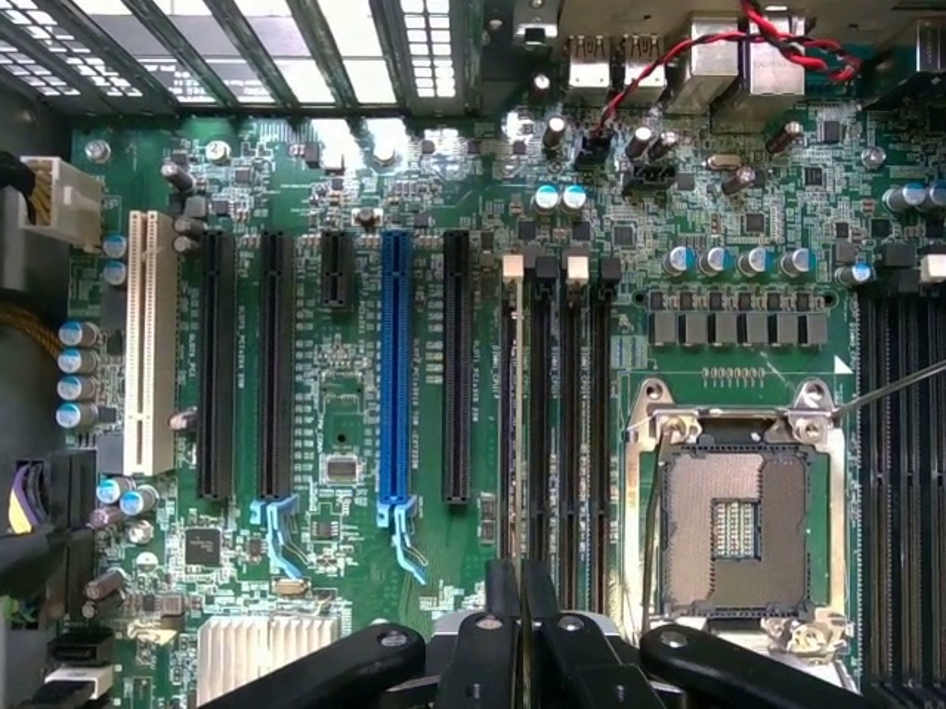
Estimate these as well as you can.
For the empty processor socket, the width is 49 mm.
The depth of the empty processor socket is 199 mm.
